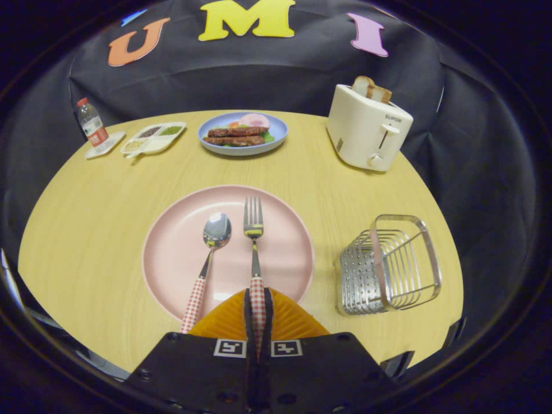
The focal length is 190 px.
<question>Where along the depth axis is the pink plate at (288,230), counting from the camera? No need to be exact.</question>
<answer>~0.23 m</answer>
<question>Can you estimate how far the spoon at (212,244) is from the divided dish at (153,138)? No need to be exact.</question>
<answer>~0.36 m</answer>
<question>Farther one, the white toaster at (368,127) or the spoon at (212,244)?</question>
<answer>the white toaster</answer>
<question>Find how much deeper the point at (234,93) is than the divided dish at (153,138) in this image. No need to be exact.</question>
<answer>~0.20 m</answer>
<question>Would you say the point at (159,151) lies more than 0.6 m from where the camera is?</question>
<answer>no</answer>
